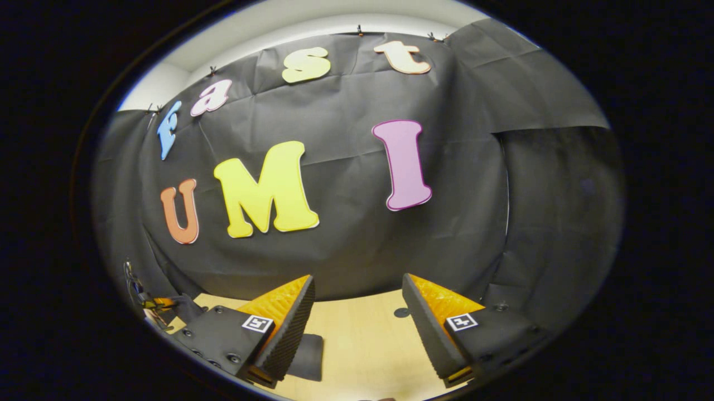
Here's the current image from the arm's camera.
range to pixel 246,218: 693 millimetres
pixel 401,253 → pixel 481,212 length: 422 millimetres
spatial distance pixel 208,233 to pixel 387,273: 890 millimetres
depth to pixel 225,250: 684 millimetres
pixel 387,273 depth (from camera): 708 millimetres
